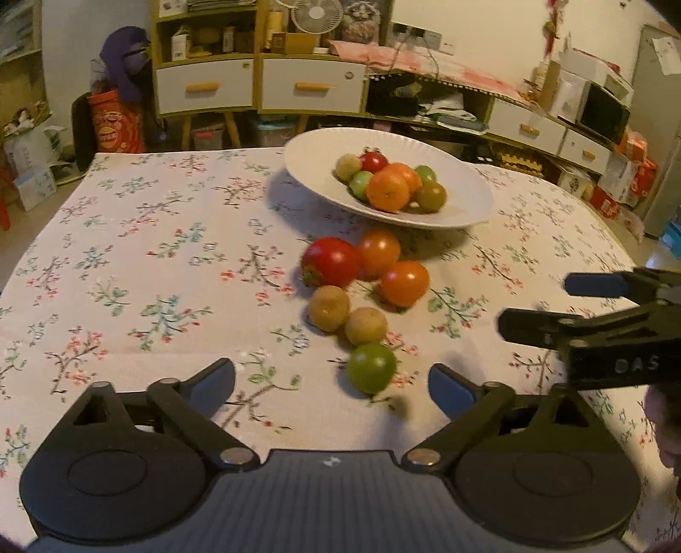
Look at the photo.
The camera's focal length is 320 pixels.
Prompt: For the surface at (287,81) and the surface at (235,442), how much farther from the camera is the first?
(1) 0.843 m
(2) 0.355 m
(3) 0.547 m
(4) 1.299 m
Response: 1

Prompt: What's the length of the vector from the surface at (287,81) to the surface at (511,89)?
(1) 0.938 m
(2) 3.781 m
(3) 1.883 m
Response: 1

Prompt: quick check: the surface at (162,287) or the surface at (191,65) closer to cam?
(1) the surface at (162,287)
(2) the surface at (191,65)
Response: 1

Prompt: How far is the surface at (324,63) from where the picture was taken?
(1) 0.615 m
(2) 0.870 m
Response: 2

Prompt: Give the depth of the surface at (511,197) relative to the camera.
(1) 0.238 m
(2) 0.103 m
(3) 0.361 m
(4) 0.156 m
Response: 3

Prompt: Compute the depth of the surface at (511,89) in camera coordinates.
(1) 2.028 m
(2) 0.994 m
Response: 2

